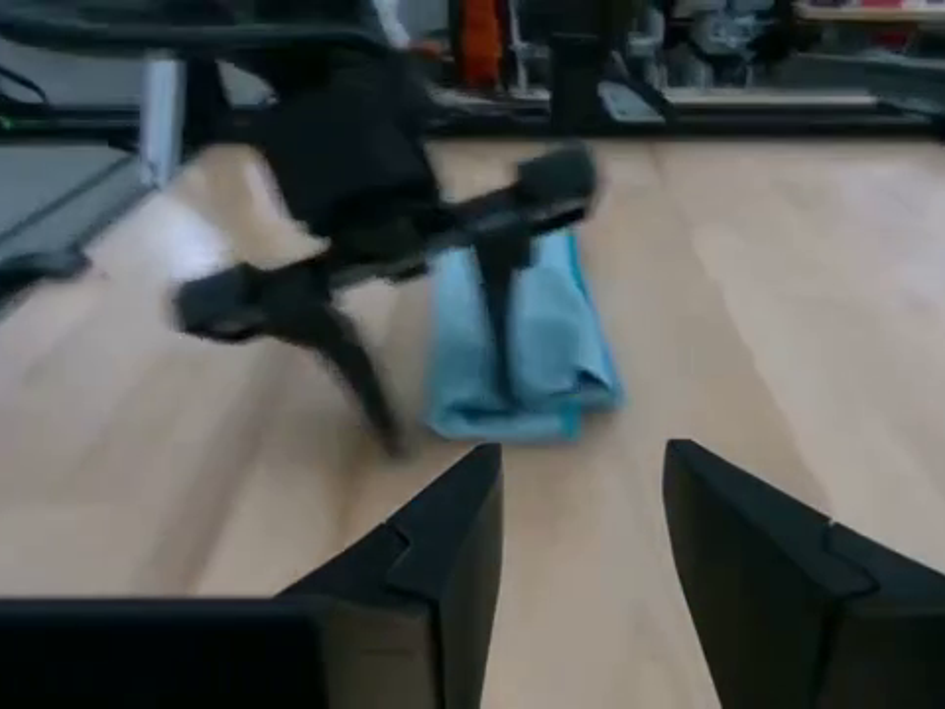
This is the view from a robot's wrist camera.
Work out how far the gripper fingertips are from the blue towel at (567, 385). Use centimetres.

approx. 17.7 cm

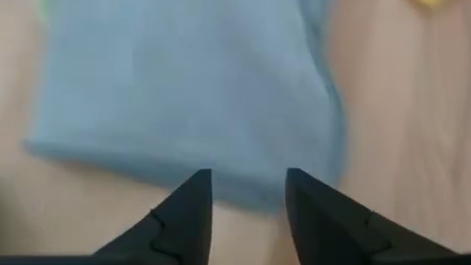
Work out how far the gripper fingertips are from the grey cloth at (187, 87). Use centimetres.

approx. 8.2 cm

